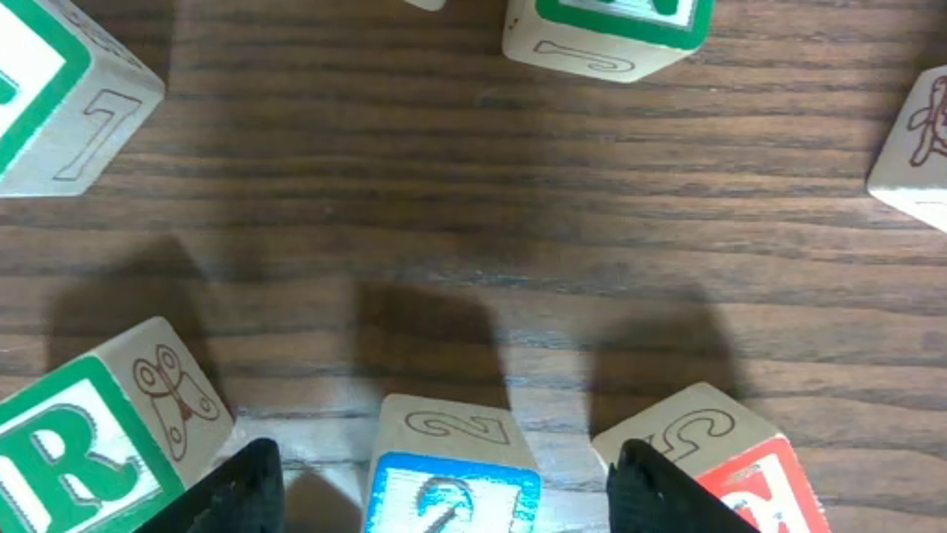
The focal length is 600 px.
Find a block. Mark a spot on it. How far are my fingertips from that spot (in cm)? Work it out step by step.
Where the fingertips would meet: at (436, 476), depth ≈ 9.5 cm
Block: at (457, 478), depth ≈ 10.4 cm
Ahead = object depth − fingertip depth = 10.4 − 9.5 = 0.9 cm
Right of the fingertips ≈ 0.4 cm
Down from the fingertips ≈ 0.3 cm
Straight-line distance = √(ahead² + right² + down²) = √(0.9² + 0.4² + 0.3²) = 1.0 cm
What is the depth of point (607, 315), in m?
0.134
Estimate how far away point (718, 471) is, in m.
0.107
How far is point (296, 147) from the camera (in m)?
0.125
